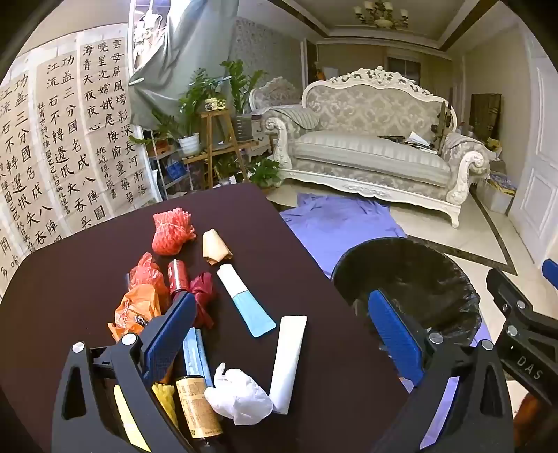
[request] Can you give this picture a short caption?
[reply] Cluttered table in an ornate living room
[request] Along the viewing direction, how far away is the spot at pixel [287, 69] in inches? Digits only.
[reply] 126.6
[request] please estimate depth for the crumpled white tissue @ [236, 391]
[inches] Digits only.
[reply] 4.2
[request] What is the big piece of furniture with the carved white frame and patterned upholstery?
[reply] An ornate sofa
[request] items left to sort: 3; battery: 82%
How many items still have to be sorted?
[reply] There are 3 items left to sort.
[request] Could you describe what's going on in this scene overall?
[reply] A dark tabletop holds a jumble of small items, including crumpled wrappers, tubes and a bottle, with black gripper fingers reaching in at the bottom. Behind it is a living area with a carved sofa, green potted plants and a hanging covered in calligraphy. A round black container sits on purple fabric on the floor.
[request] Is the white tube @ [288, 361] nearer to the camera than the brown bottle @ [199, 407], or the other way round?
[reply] brown bottle
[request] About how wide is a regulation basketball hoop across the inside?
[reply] About 18 inches (46 cm)
